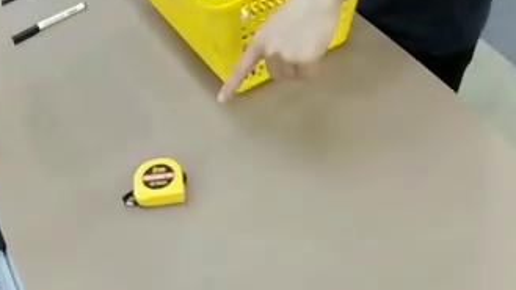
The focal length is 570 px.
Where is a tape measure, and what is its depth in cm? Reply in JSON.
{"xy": [159, 179], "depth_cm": 66.4}
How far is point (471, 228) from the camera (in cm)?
60.1
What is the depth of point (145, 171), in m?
0.672
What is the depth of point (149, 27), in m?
0.865
